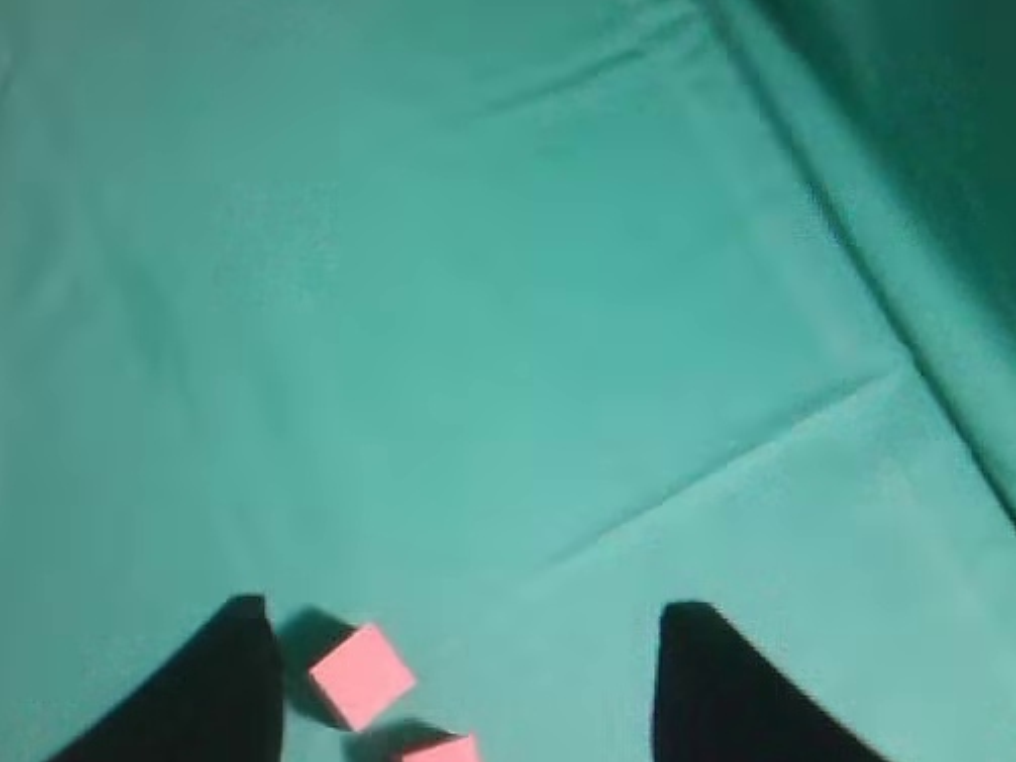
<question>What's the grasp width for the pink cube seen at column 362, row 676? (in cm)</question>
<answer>3.2 cm</answer>
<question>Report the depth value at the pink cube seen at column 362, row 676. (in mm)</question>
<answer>396 mm</answer>
